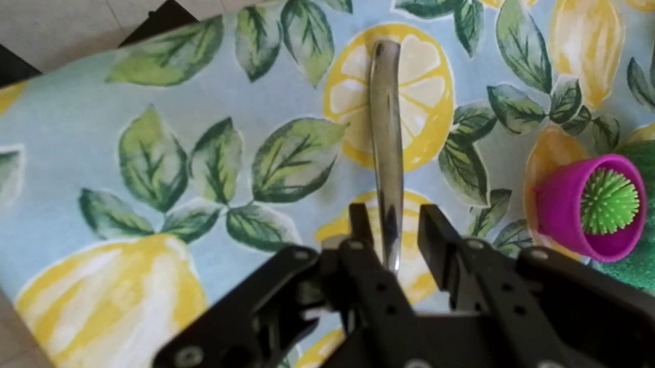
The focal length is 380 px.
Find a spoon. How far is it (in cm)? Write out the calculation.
Position in the image: (389, 153)
Opposite edges: (374, 158), (403, 157)
Apparent span = sqrt((403 - 374)^2 + (158 - 157)^2) = 29 px
True span ≈ 1.5 cm
Distance from the camera = focal length * true span / apparent span = 380 * 1.5 / 29 = 19.7 cm
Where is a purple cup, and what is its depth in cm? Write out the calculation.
Position in the image: (558, 210)
Opposite edges: (586, 159), (597, 260)
Apparent span = sqrt((597 - 586)^2 + (260 - 159)^2) = 102 px
True span ≈ 5.5 cm
Distance from the camera = focal length * true span / apparent span = 380 * 5.5 / 102 = 20.5 cm
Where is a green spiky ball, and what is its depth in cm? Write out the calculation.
Position in the image: (608, 201)
Opposite edges: (609, 169), (609, 233)
Apparent span = 233 - 169 = 64 px
True span ≈ 3.6 cm
Distance from the camera = focal length * true span / apparent span = 380 * 3.6 / 64 = 21.4 cm
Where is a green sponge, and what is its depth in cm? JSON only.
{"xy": [631, 273], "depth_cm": 23.4}
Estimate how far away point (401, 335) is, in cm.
7.7
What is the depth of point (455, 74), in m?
0.21
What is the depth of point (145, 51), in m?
0.15
